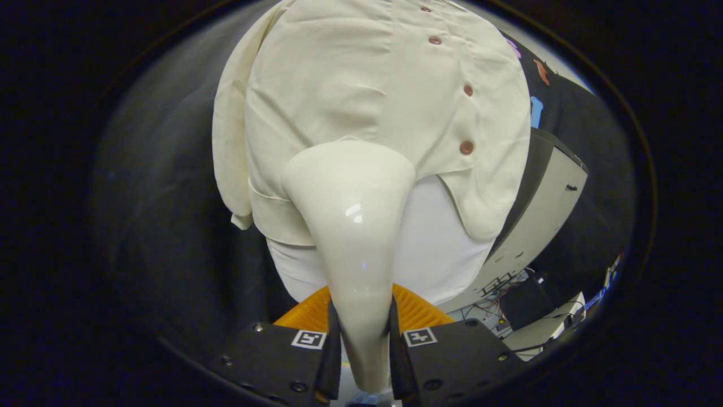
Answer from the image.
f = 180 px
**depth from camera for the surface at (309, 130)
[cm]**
14.1 centimeters

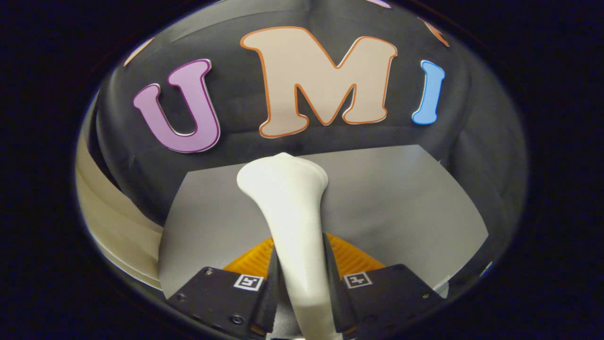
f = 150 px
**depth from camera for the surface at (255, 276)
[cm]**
6.4 centimeters

